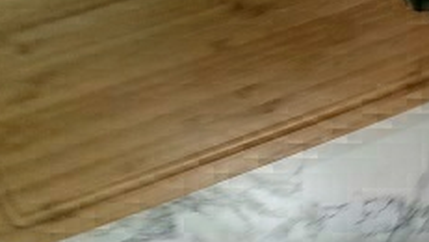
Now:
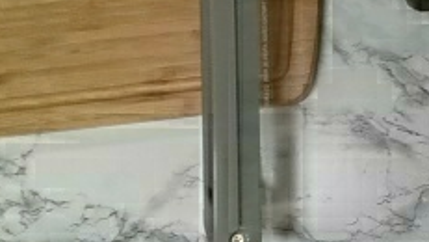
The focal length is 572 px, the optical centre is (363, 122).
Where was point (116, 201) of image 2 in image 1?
[390, 190]
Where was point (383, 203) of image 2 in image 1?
out of view
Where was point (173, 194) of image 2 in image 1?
out of view
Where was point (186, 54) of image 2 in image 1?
out of view
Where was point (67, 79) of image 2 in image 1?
[336, 89]
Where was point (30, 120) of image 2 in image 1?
[312, 135]
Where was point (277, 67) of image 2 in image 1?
out of view
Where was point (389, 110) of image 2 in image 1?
out of view
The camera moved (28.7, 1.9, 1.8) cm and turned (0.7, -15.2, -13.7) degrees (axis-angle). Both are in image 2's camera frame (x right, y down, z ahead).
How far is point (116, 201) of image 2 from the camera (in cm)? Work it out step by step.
Same point in image 1: (390, 190)
Lens distortion: small
Without the rotation = (390, 190) rotated by (-0.7, 15.2, 13.7) degrees = (527, 224)
Parallax in x = 527 − 116 = 411 px
Pixels from centre = 527 − 363 = 164 px
Depth = (focal length × move right − pixels from centre × move ahead) / parallax = (572 × 28.7 − 164 × 1.8) / 411 = (16416.4 − 295.2) / 411 = 16121.2 / 411 = 39.2 cm
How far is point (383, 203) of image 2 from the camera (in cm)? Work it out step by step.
Same point in image 1: out of view, so can't triangulate
Depth by eye ≈ 38.6 cm
